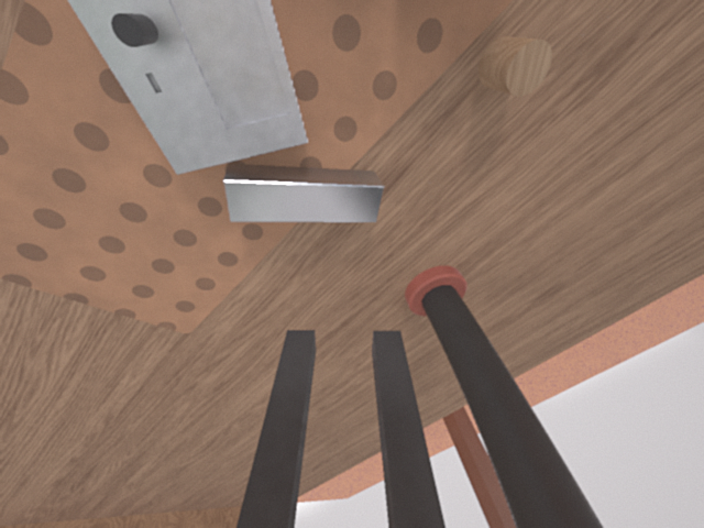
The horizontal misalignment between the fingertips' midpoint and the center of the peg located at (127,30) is 0.142 m.
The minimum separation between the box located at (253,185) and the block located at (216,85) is 0.012 m.
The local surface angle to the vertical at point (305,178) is 1 deg.
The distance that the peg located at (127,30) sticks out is 0.025 m.
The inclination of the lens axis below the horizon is 47 deg.
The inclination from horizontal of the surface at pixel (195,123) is 0 deg.
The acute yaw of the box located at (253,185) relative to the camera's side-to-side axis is 8 deg.
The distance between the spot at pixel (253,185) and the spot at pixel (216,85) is 0.070 m.
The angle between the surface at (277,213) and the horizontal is 0 deg.
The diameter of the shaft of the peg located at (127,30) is 0.013 m.
